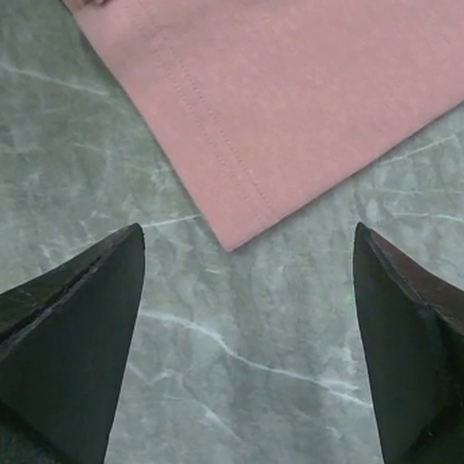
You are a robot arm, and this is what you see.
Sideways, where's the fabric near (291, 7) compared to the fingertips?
right by 1.6 cm
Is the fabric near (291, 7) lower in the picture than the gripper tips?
no
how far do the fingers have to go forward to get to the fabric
11.8 cm
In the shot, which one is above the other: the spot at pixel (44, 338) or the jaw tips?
the jaw tips
